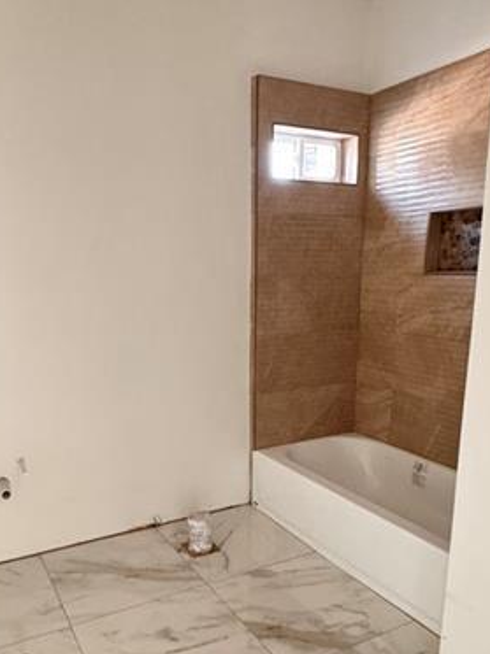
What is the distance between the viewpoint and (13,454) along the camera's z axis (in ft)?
7.05

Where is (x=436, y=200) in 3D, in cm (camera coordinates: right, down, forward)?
(87, -55, 261)

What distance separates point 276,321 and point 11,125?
148 cm

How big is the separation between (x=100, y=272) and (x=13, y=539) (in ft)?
4.10

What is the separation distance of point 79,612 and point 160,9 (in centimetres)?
249

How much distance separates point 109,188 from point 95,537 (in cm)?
160

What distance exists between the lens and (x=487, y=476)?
4.53ft

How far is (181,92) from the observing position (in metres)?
2.45

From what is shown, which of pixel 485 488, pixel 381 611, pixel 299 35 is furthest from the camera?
pixel 299 35

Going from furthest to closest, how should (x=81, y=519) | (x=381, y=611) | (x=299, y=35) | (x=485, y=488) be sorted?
(x=299, y=35)
(x=81, y=519)
(x=381, y=611)
(x=485, y=488)

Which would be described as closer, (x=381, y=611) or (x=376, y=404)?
(x=381, y=611)

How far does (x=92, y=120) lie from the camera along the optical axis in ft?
7.35

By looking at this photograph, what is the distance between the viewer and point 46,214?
7.09ft

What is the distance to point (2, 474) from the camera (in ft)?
6.98

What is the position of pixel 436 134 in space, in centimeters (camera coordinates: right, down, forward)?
(85, -85, 261)

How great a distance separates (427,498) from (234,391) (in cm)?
109

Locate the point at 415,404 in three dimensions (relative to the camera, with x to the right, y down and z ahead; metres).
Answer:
(0.85, 0.42, 2.72)

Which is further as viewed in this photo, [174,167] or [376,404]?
[376,404]

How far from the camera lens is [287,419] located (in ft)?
9.38

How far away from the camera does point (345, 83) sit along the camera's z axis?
2.92m

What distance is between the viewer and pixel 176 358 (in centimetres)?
252

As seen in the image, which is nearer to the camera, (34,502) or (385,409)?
(34,502)

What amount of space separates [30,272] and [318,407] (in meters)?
1.67
